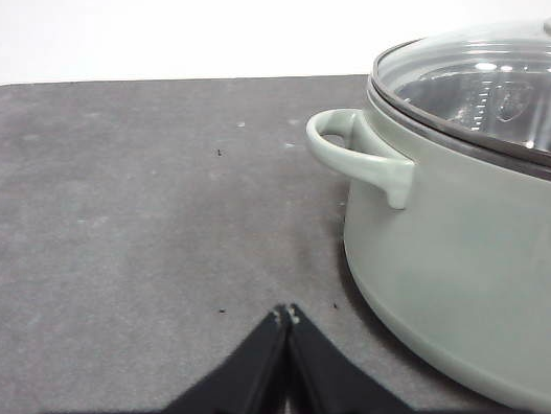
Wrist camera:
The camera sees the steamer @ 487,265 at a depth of 196 millimeters.
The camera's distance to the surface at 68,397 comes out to 250 millimeters.
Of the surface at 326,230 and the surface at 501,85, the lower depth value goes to the surface at 501,85.
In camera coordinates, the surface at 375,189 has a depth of 239 millimeters.
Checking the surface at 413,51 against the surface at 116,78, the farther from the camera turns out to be the surface at 116,78.
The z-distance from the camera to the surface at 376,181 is 215 millimeters.
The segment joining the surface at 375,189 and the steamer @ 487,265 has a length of 66 millimeters.
